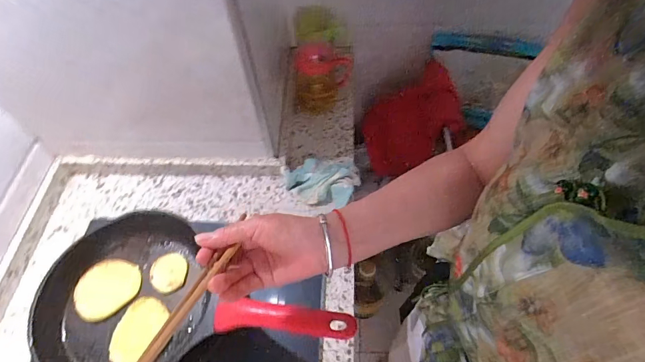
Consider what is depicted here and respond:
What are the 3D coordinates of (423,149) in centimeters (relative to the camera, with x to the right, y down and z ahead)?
(26.7, -8.4, 99.2)

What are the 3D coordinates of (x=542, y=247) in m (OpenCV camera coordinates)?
(0.152, 0.046, 0.259)

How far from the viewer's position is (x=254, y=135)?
674 mm

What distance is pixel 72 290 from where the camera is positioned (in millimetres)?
552

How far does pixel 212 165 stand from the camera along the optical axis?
0.73 metres

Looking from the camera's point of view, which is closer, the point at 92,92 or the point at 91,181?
the point at 92,92

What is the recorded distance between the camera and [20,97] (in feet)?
2.00

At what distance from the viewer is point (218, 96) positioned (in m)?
0.60

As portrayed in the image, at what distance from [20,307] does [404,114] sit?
0.87m

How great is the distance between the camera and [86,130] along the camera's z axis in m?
0.68

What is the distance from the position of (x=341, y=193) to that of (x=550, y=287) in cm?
47.8

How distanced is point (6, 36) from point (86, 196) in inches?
13.62

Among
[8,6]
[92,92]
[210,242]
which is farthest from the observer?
[92,92]

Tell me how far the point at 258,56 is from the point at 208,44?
308 millimetres

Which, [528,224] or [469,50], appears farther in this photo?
[469,50]

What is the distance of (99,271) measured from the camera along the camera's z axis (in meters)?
0.56

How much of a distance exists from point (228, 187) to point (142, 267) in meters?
0.22

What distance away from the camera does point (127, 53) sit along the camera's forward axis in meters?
0.53

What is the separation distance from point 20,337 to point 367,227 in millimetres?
606

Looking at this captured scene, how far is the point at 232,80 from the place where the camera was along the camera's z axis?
0.58 meters

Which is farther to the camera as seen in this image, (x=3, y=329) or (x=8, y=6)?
(x=3, y=329)

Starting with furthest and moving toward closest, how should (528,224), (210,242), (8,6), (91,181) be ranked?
1. (91,181)
2. (8,6)
3. (210,242)
4. (528,224)

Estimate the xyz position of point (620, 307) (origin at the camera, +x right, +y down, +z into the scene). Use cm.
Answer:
(16.7, 7.1, 21.0)
